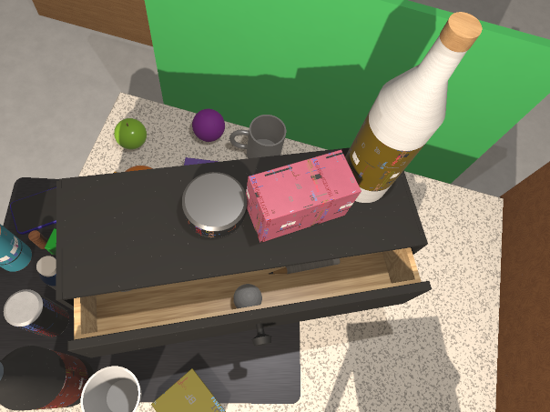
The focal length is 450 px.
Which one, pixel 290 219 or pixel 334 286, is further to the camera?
pixel 334 286

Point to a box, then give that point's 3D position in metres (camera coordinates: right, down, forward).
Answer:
(188, 401), at (-0.136, 0.310, 0.710)

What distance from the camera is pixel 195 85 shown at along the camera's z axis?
1.203m

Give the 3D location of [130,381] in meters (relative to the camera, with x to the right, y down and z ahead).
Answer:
(-0.237, 0.289, 0.735)

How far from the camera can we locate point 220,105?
1257 mm

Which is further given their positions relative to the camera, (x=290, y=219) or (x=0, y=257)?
(x=0, y=257)

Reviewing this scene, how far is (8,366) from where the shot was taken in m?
0.486

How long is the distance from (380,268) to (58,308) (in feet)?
1.718

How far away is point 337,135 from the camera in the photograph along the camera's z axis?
4.099ft

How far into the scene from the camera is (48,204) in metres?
0.831

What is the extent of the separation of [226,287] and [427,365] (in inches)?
15.79

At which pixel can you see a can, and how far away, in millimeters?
[214,205], 580 millimeters

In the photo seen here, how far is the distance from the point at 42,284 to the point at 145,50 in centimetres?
145.5

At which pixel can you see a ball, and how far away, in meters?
(208, 125), 0.877 meters

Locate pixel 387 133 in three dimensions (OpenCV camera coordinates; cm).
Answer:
(12.4, -8.0, 49.2)

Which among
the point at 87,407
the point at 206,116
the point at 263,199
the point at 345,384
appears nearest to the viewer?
the point at 263,199

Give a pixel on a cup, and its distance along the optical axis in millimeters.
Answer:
[111, 395], 724 millimeters

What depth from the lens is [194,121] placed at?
88.8 centimetres

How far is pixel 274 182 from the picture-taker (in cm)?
54.9

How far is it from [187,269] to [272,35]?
61.5 cm

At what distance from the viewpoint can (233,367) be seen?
76.6 centimetres
